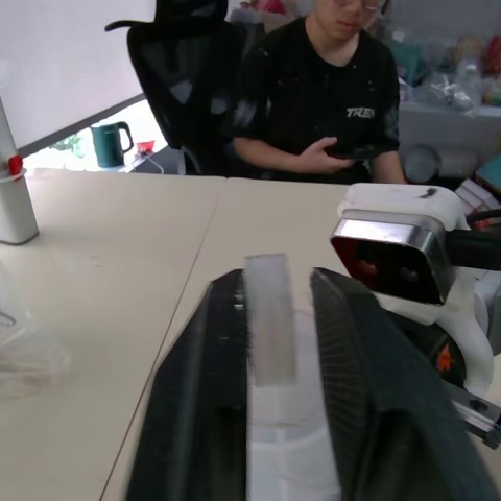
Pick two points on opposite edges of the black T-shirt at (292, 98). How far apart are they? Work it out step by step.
True size ≈ 40.4 cm
Edges: (236, 87), (396, 120)
Apparent size = √((396 − 236)² + (120 − 87)²) = 163 px
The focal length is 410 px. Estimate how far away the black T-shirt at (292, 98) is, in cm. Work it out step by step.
Distance = focal length × true size / apparent size = 410 × 40.4 / 163 = 101.6 cm
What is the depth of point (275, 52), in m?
0.952
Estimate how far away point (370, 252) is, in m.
0.160
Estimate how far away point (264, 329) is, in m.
0.093
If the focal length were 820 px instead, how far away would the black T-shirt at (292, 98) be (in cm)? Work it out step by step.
Distance = focal length × true size / apparent size = 820 × 40.4 / 163 = 203.2 cm
